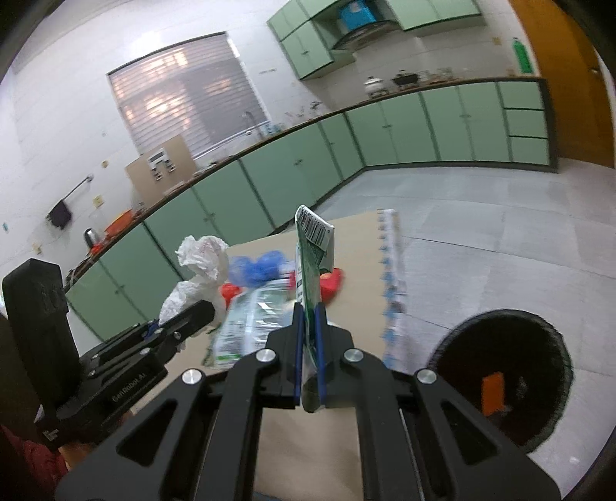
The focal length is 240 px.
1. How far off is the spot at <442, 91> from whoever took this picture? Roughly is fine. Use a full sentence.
The photo places the spot at <442, 91> at a depth of 4 feet.
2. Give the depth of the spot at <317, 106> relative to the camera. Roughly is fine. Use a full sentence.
The estimated depth of the spot at <317, 106> from the camera is 8 feet.
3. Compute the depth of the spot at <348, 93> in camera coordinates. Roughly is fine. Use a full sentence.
In camera coordinates, the spot at <348, 93> has a depth of 8 feet.
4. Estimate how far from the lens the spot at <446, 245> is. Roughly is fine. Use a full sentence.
Along the camera's viewing axis, the spot at <446, 245> is 3 feet out.
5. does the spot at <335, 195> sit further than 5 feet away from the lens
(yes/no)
yes
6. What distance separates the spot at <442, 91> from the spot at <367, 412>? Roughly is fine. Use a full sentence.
The spot at <367, 412> lies at a distance from the spot at <442, 91> of about 7 feet.
